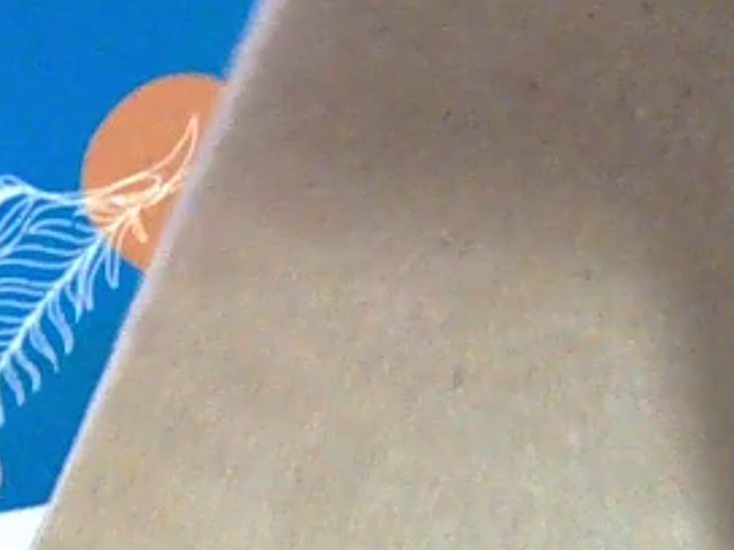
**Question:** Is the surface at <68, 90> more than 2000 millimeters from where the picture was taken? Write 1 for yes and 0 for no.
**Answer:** 0

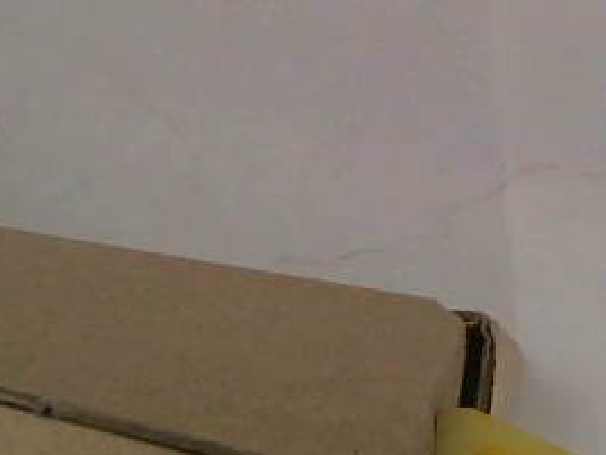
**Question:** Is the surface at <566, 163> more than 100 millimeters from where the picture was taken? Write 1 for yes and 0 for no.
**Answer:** 1

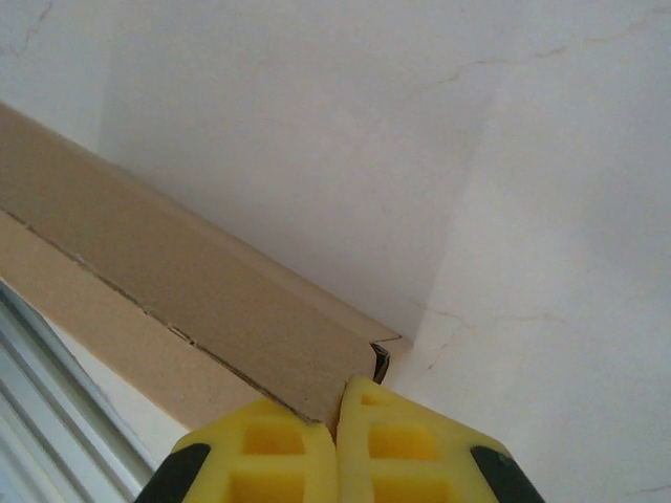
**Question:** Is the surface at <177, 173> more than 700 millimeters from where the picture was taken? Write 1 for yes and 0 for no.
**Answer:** 0

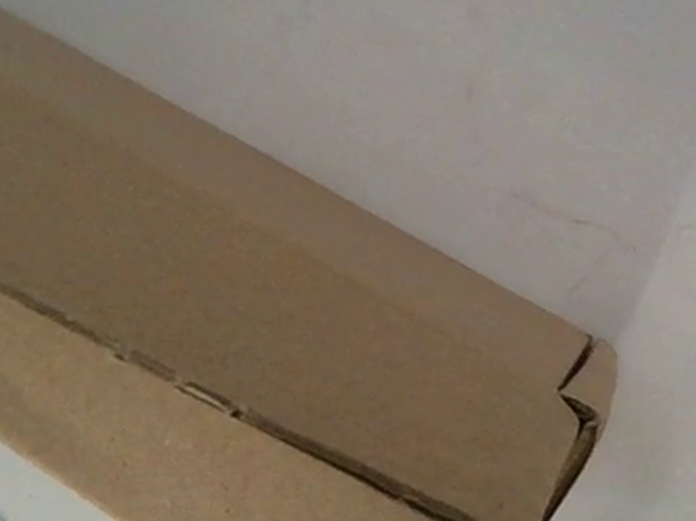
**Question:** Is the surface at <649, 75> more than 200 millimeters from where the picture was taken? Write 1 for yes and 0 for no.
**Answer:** 1

